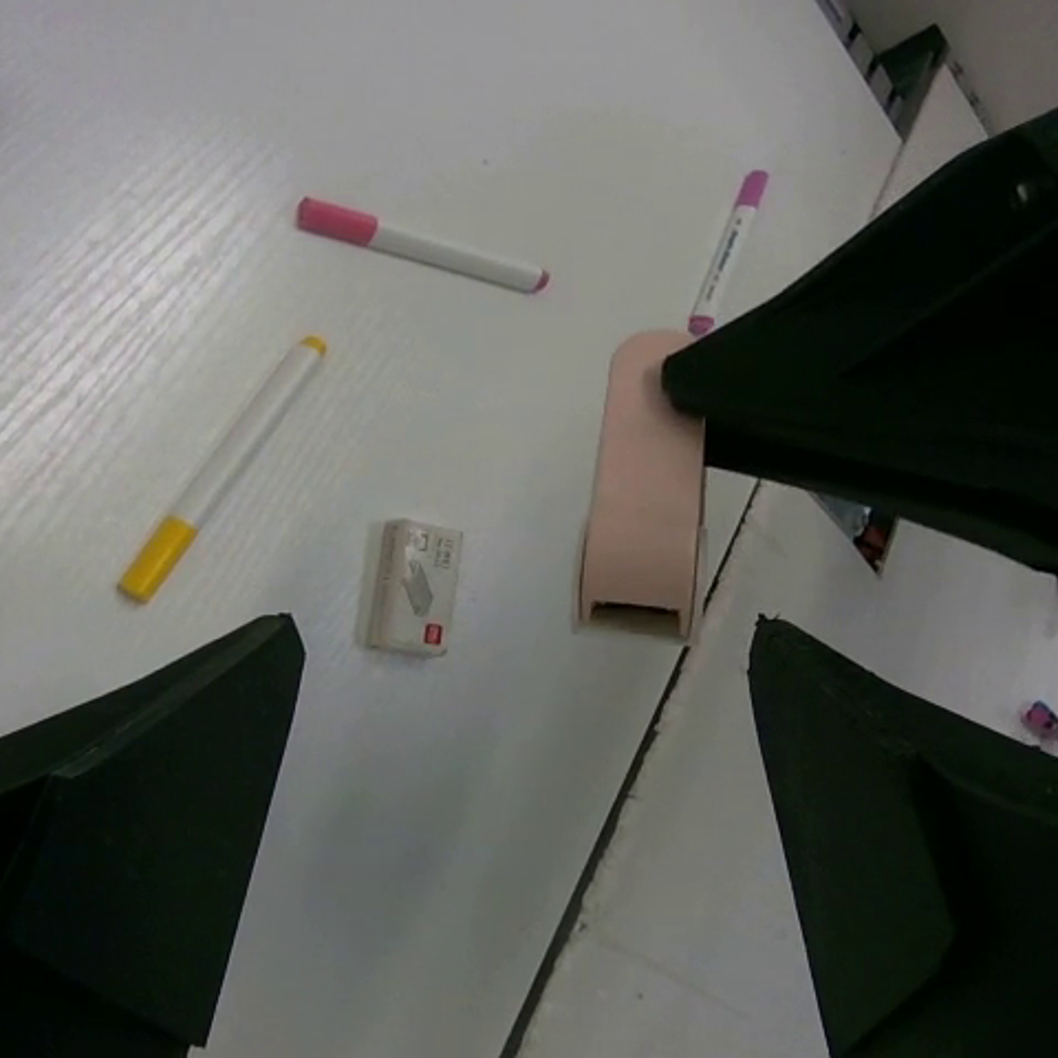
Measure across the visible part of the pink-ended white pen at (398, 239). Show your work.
Physical size ≈ 12.2 cm
Edges: (297, 211), (548, 281)
Size in the image = sqrt((548 - 297)^2 + (281 - 211)^2) = 261 px
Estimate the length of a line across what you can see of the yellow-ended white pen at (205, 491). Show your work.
Physical size ≈ 12.2 cm
Edges: (130, 595), (316, 338)
Size in the image = sqrt((316 - 130)^2 + (595 - 338)^2) = 317 px
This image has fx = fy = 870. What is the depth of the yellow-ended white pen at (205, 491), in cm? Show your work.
Distance = focal length * physical size / size in the image = 870 * 12.2 / 317 = 33.5 cm
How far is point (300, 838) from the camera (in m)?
0.34
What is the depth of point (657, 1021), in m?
0.44
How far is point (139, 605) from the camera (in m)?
0.31
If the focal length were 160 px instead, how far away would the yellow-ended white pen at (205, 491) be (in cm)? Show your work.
Distance = focal length * physical size / size in the image = 160 * 12.2 / 317 = 6.2 cm
